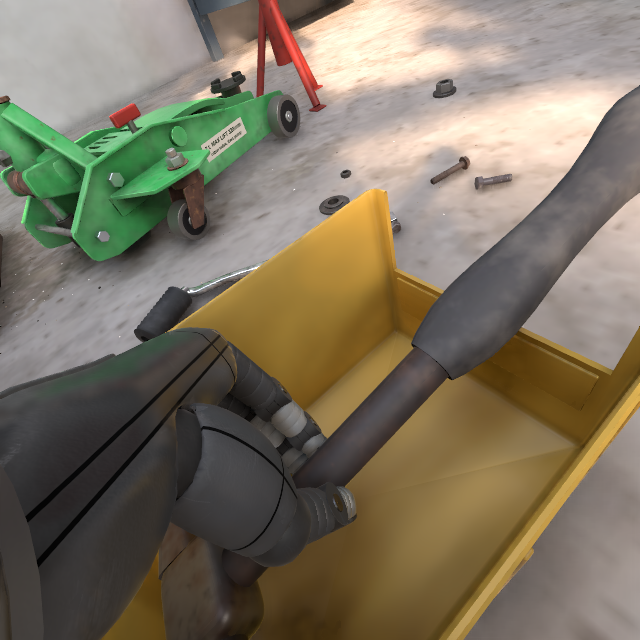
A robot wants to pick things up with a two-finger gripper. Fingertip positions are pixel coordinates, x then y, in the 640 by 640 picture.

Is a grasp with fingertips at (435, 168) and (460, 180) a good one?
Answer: Yes

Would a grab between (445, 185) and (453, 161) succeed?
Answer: No

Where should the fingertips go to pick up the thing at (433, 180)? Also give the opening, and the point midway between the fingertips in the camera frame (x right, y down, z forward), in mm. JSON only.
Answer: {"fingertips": [[438, 165], [462, 182]], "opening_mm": 56, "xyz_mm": [155, -175, 417]}

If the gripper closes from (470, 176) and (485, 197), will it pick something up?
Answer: Yes

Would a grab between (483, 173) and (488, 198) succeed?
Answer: Yes

